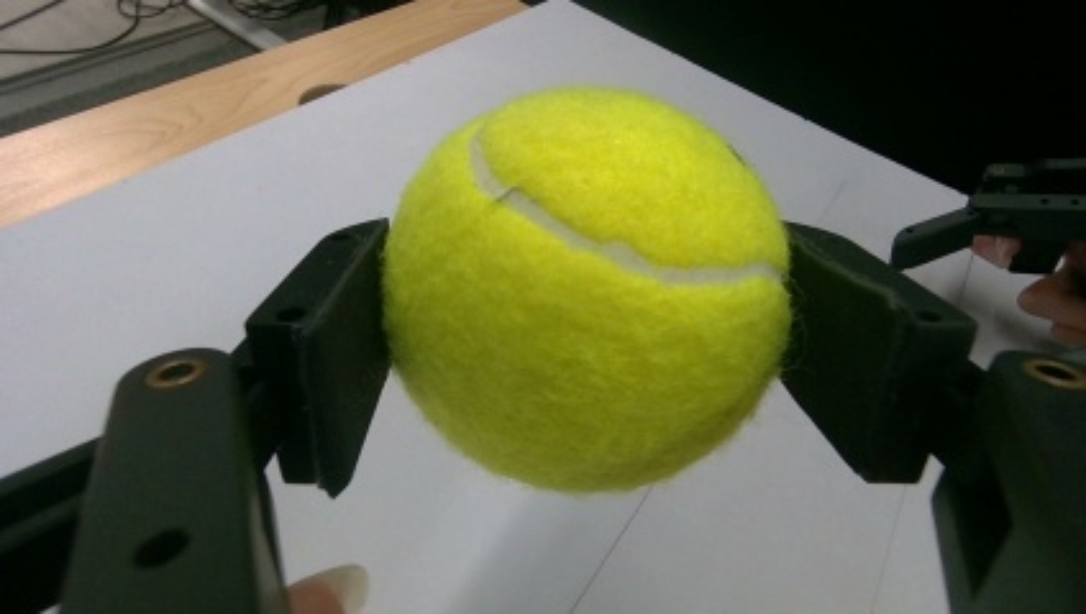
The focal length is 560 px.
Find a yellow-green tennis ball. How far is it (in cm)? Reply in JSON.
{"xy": [585, 249], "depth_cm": 7.5}
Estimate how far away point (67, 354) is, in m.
0.22
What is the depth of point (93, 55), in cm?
146.2
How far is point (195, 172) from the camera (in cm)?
29.7
